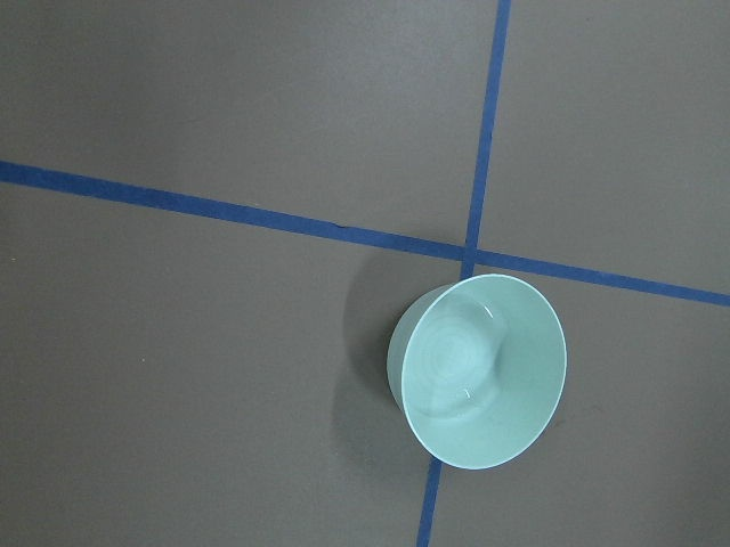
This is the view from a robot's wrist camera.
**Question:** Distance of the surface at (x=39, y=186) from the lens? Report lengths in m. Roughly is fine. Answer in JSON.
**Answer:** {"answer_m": 0.26}

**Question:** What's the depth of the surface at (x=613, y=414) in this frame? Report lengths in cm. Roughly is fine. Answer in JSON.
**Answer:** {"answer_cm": 42}

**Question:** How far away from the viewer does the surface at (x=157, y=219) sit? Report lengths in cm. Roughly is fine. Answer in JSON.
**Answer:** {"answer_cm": 29}

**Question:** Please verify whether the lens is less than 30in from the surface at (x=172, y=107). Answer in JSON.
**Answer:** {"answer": true}

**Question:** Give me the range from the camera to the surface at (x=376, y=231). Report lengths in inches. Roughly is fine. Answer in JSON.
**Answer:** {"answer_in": 13}

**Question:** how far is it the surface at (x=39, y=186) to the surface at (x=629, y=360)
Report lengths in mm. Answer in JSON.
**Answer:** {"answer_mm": 421}

